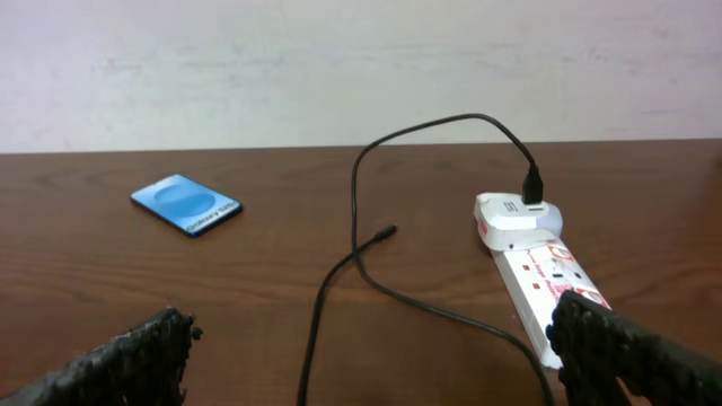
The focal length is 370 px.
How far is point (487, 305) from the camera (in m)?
0.312
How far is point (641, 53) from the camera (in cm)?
52.4
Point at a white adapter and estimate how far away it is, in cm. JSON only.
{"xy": [520, 227], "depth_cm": 32.6}
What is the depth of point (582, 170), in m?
0.505
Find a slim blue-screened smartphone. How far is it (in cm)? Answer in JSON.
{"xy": [188, 204], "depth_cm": 44.8}
